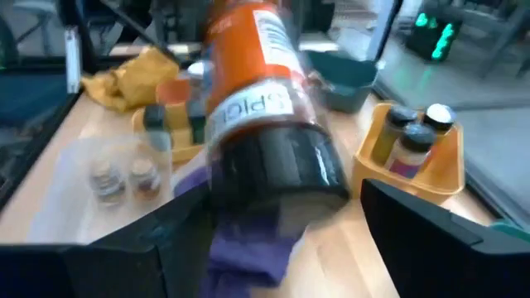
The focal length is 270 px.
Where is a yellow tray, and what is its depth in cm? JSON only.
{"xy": [442, 168], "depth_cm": 43.2}
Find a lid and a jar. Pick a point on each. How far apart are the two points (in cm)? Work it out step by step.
Lid: at (439, 118), depth ≈ 41.5 cm
Jar: at (402, 115), depth ≈ 43.0 cm
Offset across the image ≈ 5.1 cm
Depth offset = 43.0 - 41.5 = 1.5 cm
Distance = √(offset across the image² + depth offset²) = √(5.1² + 1.5²) = 5.3 cm
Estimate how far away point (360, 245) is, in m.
0.368
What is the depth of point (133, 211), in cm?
38.8
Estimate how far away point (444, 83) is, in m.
3.116
